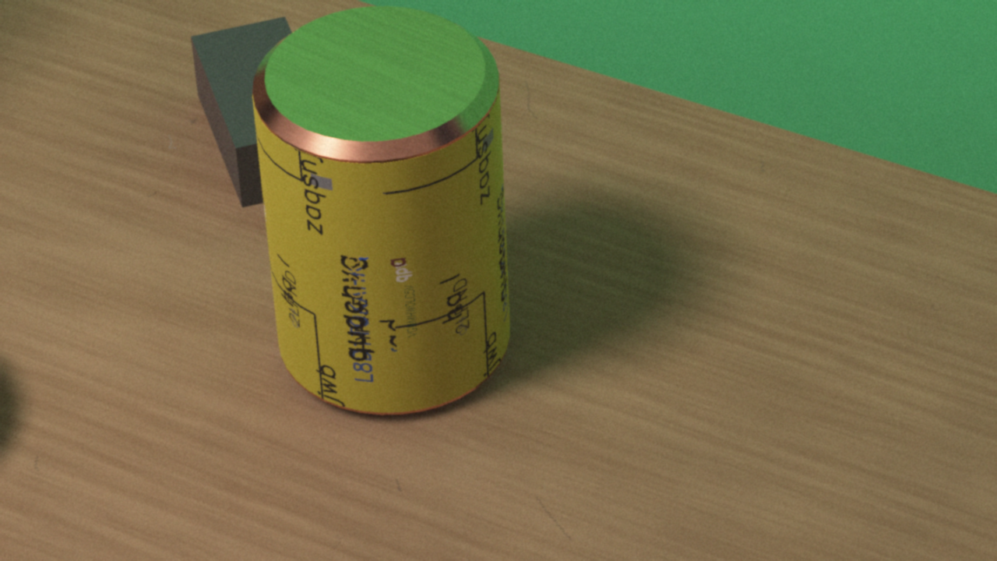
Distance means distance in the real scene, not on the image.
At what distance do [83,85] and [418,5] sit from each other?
195mm

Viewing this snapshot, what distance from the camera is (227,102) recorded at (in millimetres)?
1109

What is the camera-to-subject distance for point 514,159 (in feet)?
3.681

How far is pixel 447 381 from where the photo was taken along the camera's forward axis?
1020 mm

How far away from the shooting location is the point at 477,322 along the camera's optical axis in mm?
1014

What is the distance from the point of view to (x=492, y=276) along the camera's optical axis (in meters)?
1.012

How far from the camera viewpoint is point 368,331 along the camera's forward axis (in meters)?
1.001

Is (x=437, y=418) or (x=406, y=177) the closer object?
(x=406, y=177)

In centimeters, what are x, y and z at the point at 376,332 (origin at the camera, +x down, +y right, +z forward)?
(1.6, -3.7, 100.0)

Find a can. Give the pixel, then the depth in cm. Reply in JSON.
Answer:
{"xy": [385, 208], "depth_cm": 96.8}

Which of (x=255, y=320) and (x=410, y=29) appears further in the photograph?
(x=255, y=320)

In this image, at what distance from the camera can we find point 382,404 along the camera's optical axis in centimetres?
102.1

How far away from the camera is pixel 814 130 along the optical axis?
1.250 metres

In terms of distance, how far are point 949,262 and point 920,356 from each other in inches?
1.84

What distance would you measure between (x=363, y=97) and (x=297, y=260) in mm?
57

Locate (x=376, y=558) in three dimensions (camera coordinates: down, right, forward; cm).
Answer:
(8.3, -3.6, 98.3)

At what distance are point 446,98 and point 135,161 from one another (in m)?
0.192

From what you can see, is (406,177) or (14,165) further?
(14,165)
